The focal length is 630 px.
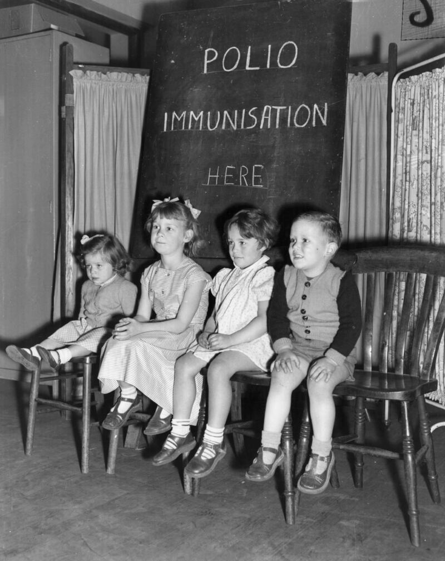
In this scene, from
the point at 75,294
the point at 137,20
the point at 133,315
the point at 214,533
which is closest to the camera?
the point at 214,533

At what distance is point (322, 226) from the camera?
248 centimetres

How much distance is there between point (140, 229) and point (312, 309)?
47.3 inches

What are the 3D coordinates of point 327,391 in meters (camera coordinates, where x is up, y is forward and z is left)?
(-0.40, 2.25, -0.38)

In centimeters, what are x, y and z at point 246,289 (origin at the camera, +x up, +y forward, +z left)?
(-4, 276, -11)

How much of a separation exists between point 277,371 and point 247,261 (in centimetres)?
66

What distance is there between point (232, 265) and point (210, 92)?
2.95ft

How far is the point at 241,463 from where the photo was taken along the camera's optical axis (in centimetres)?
290

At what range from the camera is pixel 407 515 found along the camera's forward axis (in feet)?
7.64

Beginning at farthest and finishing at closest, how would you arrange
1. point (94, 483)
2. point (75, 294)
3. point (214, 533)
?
1. point (75, 294)
2. point (94, 483)
3. point (214, 533)

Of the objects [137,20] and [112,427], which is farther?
[137,20]

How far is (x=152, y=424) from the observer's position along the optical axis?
268 centimetres

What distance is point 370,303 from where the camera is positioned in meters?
2.62

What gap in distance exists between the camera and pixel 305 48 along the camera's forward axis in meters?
3.03

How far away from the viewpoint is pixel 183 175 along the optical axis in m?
3.22

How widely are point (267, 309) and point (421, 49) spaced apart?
2.68 meters

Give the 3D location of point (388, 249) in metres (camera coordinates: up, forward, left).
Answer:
(0.13, 2.58, -0.68)

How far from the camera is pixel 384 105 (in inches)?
136

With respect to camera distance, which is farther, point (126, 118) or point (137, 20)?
point (137, 20)

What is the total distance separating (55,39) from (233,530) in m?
3.21

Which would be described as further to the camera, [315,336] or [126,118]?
[126,118]

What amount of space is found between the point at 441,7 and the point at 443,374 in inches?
75.2

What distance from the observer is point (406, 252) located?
2.54 meters
